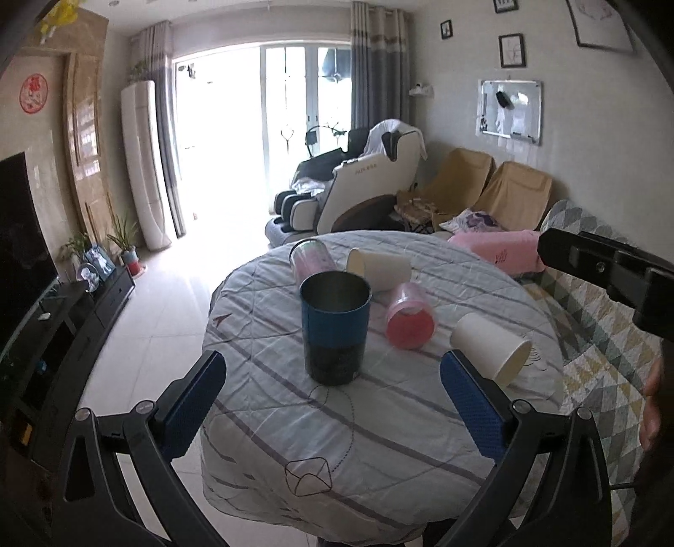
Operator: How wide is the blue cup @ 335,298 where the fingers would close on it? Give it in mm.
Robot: 57 millimetres or so.
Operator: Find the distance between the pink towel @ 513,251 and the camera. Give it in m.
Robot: Maybe 0.923 metres.
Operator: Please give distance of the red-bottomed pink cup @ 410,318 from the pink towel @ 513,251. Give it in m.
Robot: Estimated: 0.960 metres.
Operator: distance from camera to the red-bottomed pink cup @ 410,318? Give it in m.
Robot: Close to 0.285 metres.
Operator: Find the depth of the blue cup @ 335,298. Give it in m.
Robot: Its depth is about 0.258 metres.
